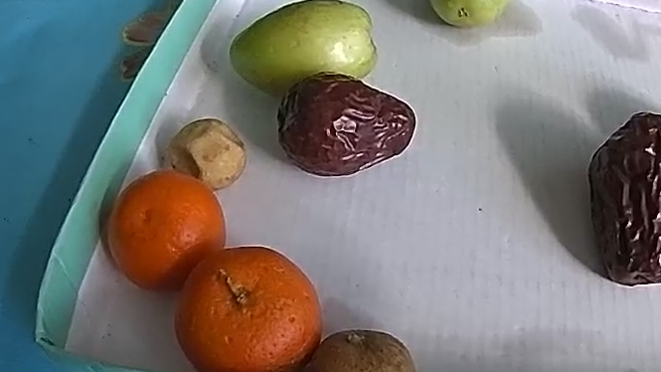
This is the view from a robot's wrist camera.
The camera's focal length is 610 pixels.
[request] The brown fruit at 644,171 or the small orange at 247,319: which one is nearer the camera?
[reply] small orange
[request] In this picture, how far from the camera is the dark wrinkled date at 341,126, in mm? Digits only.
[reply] 192
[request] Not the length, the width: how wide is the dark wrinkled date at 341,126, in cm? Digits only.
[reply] 4.5
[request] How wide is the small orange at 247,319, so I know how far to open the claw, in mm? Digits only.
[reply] 37
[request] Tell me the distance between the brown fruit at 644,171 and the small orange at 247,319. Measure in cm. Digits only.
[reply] 12.7
